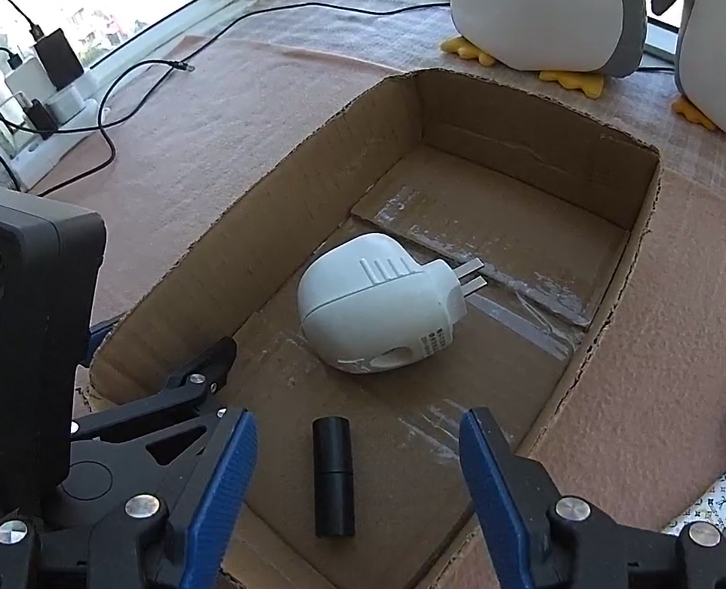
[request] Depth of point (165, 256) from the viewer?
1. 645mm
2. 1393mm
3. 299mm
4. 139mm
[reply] 3
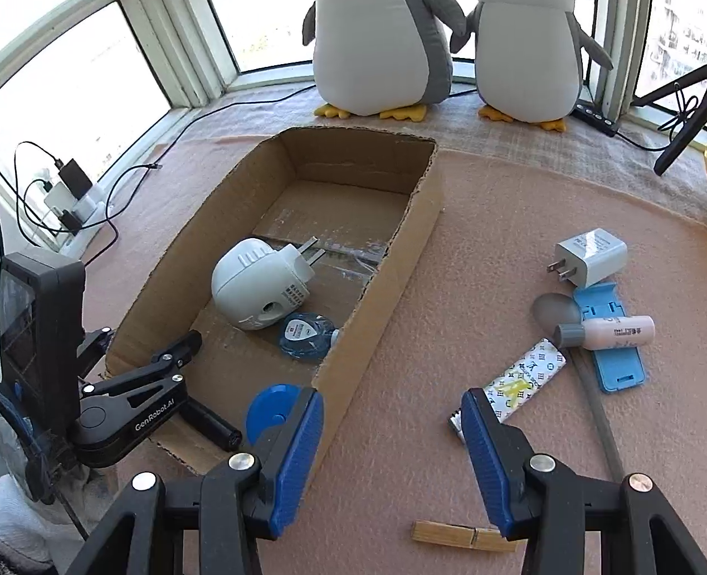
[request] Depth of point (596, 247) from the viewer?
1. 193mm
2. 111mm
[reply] 1
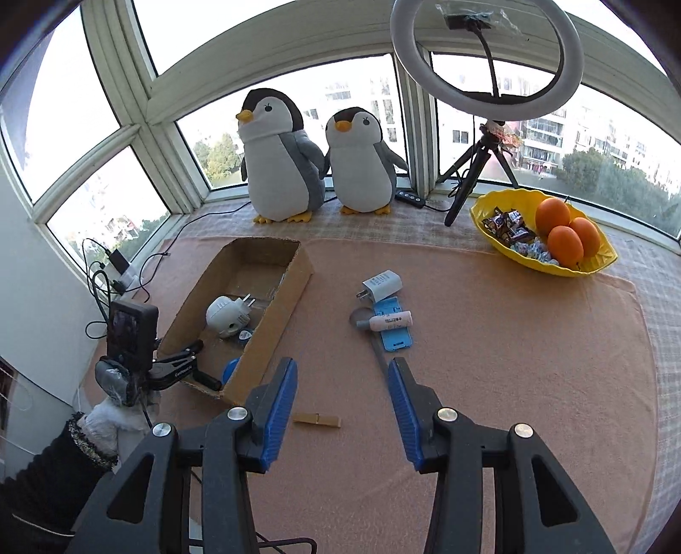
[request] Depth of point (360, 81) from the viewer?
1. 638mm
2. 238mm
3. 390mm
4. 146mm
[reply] 3
